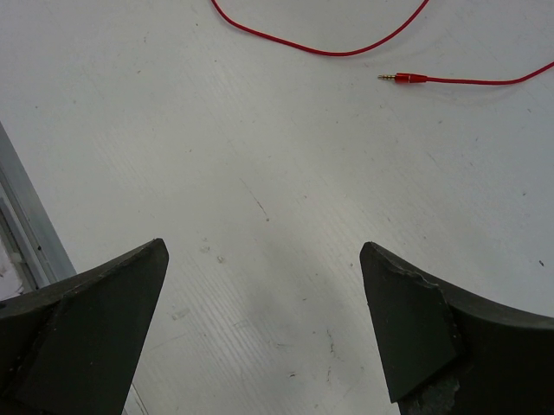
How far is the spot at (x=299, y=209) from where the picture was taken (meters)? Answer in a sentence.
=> The spot at (x=299, y=209) sits about 0.264 m away.
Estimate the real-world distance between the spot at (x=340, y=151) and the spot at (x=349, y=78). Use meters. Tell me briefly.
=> Roughly 0.066 m.
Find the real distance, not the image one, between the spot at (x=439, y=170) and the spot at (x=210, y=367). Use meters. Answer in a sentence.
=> My estimate is 0.227 m.
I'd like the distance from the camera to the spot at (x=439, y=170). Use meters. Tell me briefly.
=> 0.258 m, roughly.
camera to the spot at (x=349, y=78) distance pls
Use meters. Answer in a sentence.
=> It's roughly 0.282 m from the lens.
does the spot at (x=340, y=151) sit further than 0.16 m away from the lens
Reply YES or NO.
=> YES
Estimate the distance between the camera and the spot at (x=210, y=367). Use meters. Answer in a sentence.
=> The depth is 0.247 m.
